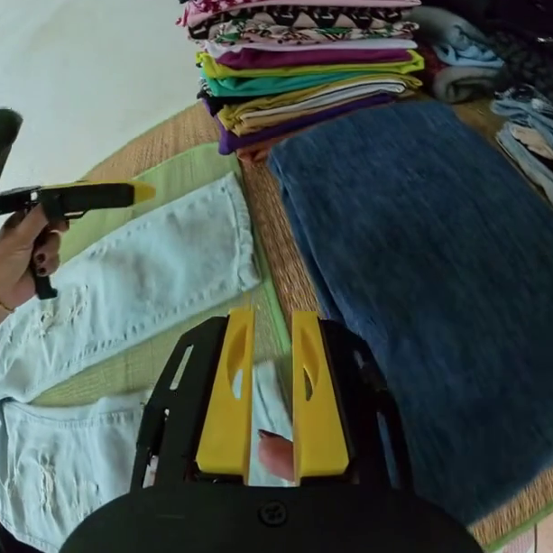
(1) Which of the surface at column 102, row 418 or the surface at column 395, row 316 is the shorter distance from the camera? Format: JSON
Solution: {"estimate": "surface at column 395, row 316"}
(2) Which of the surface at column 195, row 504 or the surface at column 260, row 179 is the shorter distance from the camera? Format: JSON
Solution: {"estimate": "surface at column 195, row 504"}
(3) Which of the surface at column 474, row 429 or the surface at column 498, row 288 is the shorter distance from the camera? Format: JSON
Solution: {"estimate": "surface at column 474, row 429"}
